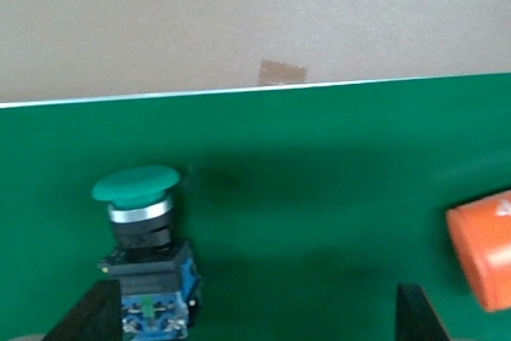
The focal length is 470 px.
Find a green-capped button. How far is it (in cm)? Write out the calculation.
Location: (136, 188)
Edge pixels: (92, 195), (178, 181)
Span in pixels = √((178 - 92)² + (195 - 181)²) = 87 px
True span ≈ 4.0 cm
Depth = focal length · true span / span in pixels = 470 · 4.0 / 87 = 21.6 cm
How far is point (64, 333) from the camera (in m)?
0.118
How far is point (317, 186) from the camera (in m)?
0.227
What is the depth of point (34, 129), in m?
0.233
